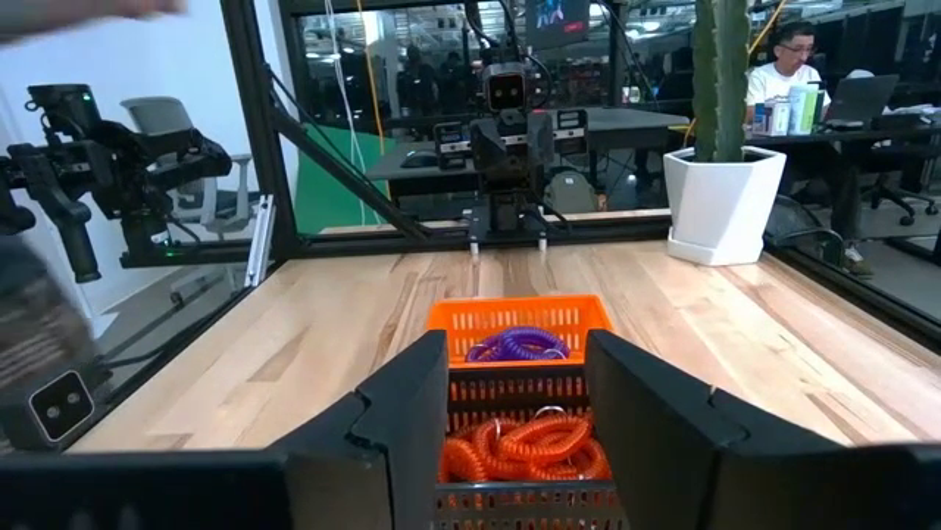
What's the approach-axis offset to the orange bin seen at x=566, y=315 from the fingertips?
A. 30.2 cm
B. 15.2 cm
A
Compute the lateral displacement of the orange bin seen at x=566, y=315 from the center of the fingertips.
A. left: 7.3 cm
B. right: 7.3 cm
B
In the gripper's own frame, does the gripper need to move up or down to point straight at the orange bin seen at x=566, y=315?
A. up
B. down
B
